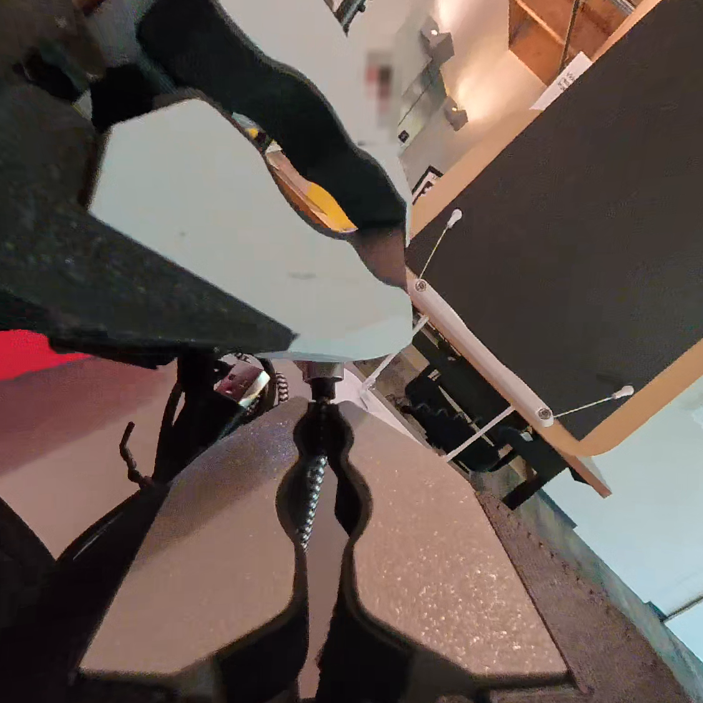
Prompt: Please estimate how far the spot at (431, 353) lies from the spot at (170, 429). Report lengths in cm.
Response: 185.8

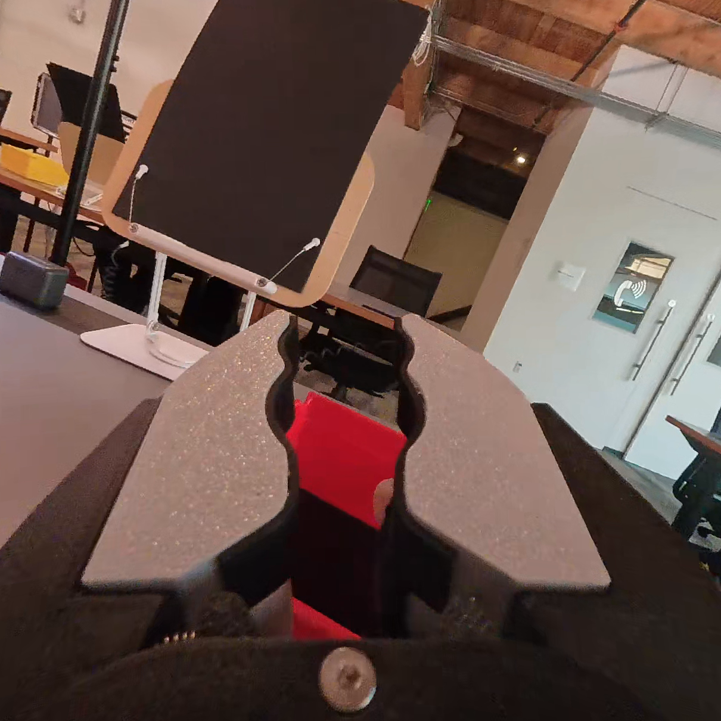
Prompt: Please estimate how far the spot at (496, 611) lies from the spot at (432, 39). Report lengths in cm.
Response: 493.5

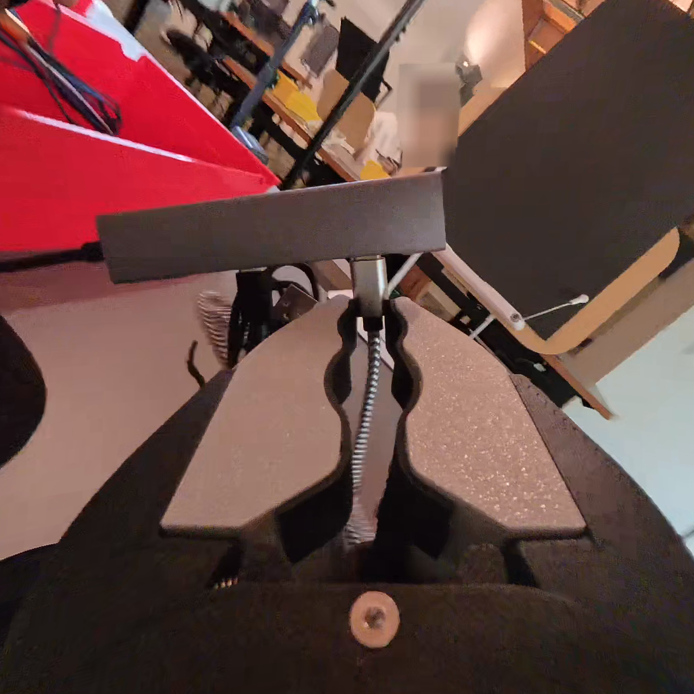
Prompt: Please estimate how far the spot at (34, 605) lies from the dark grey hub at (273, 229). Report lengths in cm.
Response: 9.2

